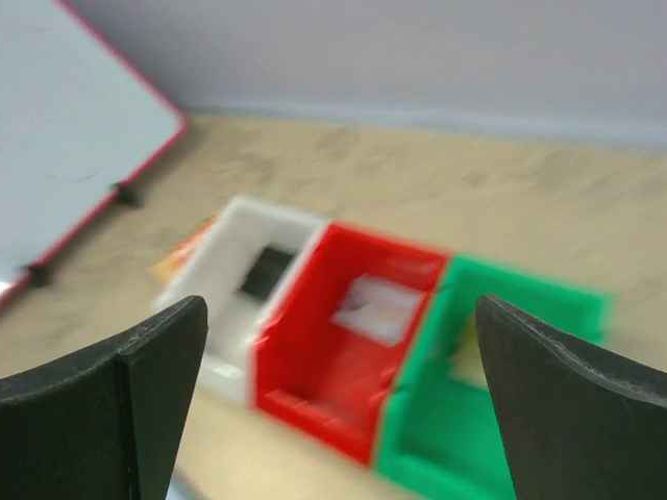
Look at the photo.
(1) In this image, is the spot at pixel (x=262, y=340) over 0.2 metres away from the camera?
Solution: yes
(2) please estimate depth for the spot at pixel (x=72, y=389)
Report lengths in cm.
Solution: ~7.7 centimetres
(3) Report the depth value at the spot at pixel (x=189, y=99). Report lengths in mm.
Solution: ~772 millimetres
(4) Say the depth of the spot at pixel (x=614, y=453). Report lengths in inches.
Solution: ~2.8 inches
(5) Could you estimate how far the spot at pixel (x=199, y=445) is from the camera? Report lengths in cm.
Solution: ~42.2 centimetres
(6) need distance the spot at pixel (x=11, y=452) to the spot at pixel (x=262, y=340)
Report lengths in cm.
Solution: ~31.3 centimetres
